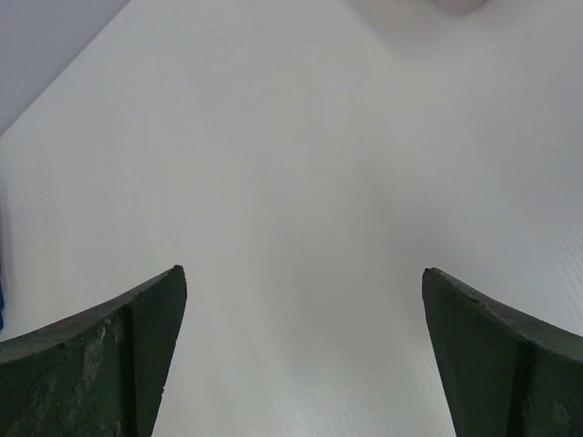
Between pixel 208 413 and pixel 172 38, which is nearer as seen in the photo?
pixel 208 413

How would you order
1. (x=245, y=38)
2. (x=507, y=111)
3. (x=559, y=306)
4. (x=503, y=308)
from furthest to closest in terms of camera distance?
(x=245, y=38)
(x=507, y=111)
(x=559, y=306)
(x=503, y=308)

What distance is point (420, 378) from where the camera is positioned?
26.6 centimetres

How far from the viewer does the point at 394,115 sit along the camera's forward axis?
310mm

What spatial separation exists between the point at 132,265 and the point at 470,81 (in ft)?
1.243

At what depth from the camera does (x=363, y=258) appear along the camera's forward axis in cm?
30.3

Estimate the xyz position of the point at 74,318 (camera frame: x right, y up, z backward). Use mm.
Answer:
(-51, -24, -95)

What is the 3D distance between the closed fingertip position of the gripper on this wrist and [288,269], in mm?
190

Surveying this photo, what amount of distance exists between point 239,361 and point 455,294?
273 mm

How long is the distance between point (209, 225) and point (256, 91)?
140 millimetres

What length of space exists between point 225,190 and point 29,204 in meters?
0.368

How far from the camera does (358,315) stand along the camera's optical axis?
0.977 feet

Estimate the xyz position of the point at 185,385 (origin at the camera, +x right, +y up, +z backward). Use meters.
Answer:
(-0.100, -0.157, -0.374)

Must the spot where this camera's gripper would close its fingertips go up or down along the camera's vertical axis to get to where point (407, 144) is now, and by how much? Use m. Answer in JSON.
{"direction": "up", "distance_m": 0.079}

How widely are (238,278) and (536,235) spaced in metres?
0.243

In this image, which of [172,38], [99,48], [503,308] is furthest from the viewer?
[99,48]

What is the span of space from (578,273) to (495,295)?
0.164ft

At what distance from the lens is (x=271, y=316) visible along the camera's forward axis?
1.109ft

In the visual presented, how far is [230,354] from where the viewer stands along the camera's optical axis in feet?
1.159

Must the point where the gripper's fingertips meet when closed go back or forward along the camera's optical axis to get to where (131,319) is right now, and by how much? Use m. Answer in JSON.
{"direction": "back", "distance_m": 0.045}

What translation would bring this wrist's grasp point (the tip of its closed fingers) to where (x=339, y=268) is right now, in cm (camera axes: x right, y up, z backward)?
(3.4, -1.8, -16.4)

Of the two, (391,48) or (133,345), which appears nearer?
(133,345)

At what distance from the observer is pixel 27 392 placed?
0.220 feet

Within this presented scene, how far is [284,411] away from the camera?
1.036 ft

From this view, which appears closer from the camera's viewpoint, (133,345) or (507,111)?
(133,345)

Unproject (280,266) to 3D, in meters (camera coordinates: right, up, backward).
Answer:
(-0.009, -0.041, -0.342)

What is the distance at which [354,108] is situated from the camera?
0.330 metres
